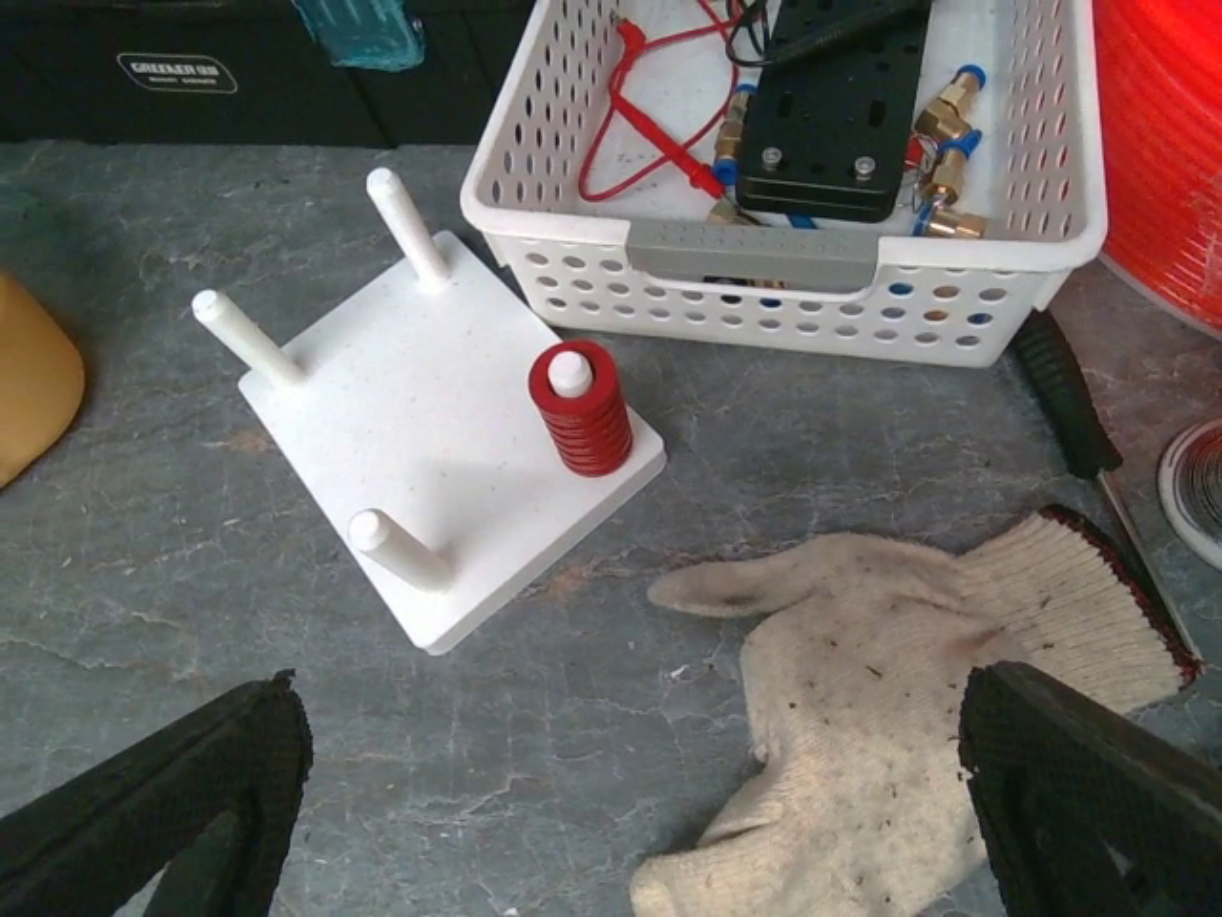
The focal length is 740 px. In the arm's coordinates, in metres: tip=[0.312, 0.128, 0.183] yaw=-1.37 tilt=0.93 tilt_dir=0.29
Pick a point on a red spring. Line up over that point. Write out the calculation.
Red spring: at (587, 425)
Going straight down, the gripper lands at: (679, 776)
Gap right in the picture ≈ -0.024 m
Gap up in the picture ≈ 0.104 m
Picture right, in the arm's axes = (cos(yaw), sin(yaw)) = (cos(-1.37), sin(-1.37)) = (0.199, -0.980)
Picture up, in the arm's axes = (-sin(yaw), cos(yaw)) = (0.980, 0.199)
Move = gap right × picture right + gap up × picture up = -0.024 × (0.199, -0.980) + 0.104 × (0.980, 0.199) = (0.097, 0.044) m
New position = tip + move = (0.312, 0.128) + (0.097, 0.044) = (0.409, 0.172) m
Distance to move = √(0.097² + 0.044²) = 0.107 m
Lined up already (within 0.02 m)? 0.107 ≥ 0.02, so no
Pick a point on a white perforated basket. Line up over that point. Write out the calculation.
White perforated basket: at (948, 300)
Going straight down, the gripper lands at: (679, 776)
Gap right in the picture ≈ 0.099 m
Gap up in the picture ≈ 0.147 m
Picture right, in the arm's axes = (cos(yaw), sin(yaw)) = (cos(-1.37), sin(-1.37)) = (0.199, -0.980)
Picture up, in the arm's axes = (-sin(yaw), cos(yaw)) = (0.980, 0.199)
Move = gap right × picture right + gap up × picture up = 0.099 × (0.199, -0.980) + 0.147 × (0.980, 0.199) = (0.164, -0.068) m
New position = tip + move = (0.312, 0.128) + (0.164, -0.068) = (0.476, 0.060) m
Distance to move = √(0.164² + (-0.068)²) = 0.178 m
Lined up already (within 0.02 m)? 0.178 ≥ 0.02, so no
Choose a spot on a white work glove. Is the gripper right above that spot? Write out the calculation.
White work glove: at (854, 822)
Going straight down, the gripper lands at: (679, 776)
Gap right in the picture ≈ 0.050 m
Gap up in the picture ≈ -0.013 m
Picture right, in the arm's axes = (cos(yaw), sin(yaw)) = (cos(-1.37), sin(-1.37)) = (0.199, -0.980)
Picture up, in the arm's axes = (-sin(yaw), cos(yaw)) = (0.980, 0.199)
Move = gap right × picture right + gap up × picture up = 0.050 × (0.199, -0.980) + (-0.013) × (0.980, 0.199) = (-0.003, -0.052) m
New position = tip + move = (0.312, 0.128) + (-0.003, -0.052) = (0.309, 0.076) m
Distance to move = √((-0.003)² + (-0.052)²) = 0.052 m
Lined up (within 0.02 m)? 0.052 ≥ 0.02, so no
